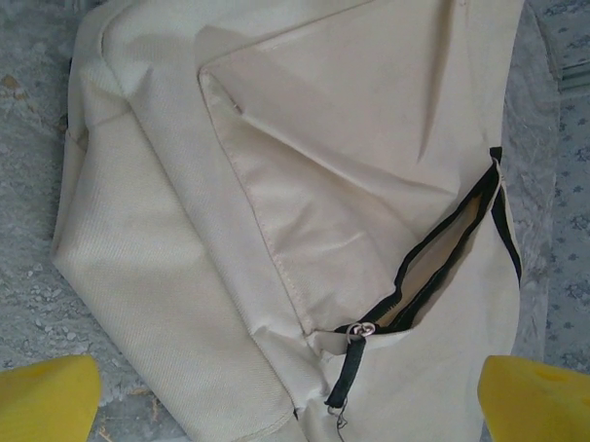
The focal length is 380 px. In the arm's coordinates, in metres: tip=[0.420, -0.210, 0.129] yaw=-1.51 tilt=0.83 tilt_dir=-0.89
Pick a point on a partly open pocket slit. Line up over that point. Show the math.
Partly open pocket slit: at (454, 253)
Going straight down, the gripper lands at: (146, 317)
Error right in the image ≈ 0.211 m
Error up in the image ≈ 0.020 m
Image right, in the arm's axes = (cos(yaw), sin(yaw)) = (cos(-1.51), sin(-1.51)) = (0.061, -0.998)
Image up, in the arm's axes = (-sin(yaw), cos(yaw)) = (0.998, 0.061)
Move = error right * image right + error up * image up = 0.211 * (0.061, -0.998) + 0.020 * (0.998, 0.061) = (0.033, -0.209) m
Goal = tip + move = (0.420, -0.210) + (0.033, -0.209) = (0.453, -0.419) m
Length of the move = sqrt(0.033^2 + (-0.209)^2) = 0.212 m
Lined up already (within 0.02 m)? 0.212 >= 0.02, so no
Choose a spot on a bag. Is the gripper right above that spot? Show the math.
Bag: at (260, 195)
Going straight down, the gripper lands at: (146, 317)
Error right in the image ≈ 0.047 m
Error up in the image ≈ 0.053 m
Image right, in the arm's axes = (cos(yaw), sin(yaw)) = (cos(-1.51), sin(-1.51)) = (0.061, -0.998)
Image up, in the arm's axes = (-sin(yaw), cos(yaw)) = (0.998, 0.061)
Move = error right * image right + error up * image up = 0.047 * (0.061, -0.998) + 0.053 * (0.998, 0.061) = (0.056, -0.044) m
Goal = tip + move = (0.420, -0.210) + (0.056, -0.044) = (0.476, -0.254) m
Length of the move = sqrt(0.056^2 + (-0.044)^2) = 0.071 m
Lined up (within 0.02 m)? 0.071 >= 0.02, so no
